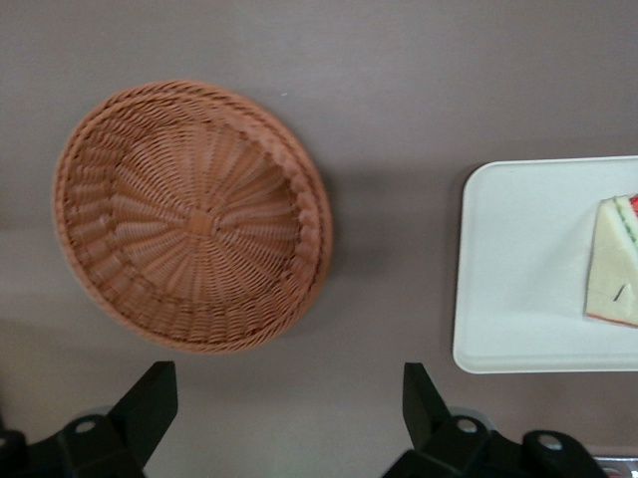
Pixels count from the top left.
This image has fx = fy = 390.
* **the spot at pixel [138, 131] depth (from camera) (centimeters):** 40
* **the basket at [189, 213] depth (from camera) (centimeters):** 43
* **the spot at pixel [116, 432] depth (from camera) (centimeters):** 11
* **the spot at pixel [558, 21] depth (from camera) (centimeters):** 37
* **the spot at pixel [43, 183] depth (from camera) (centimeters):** 45
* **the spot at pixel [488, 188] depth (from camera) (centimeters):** 42
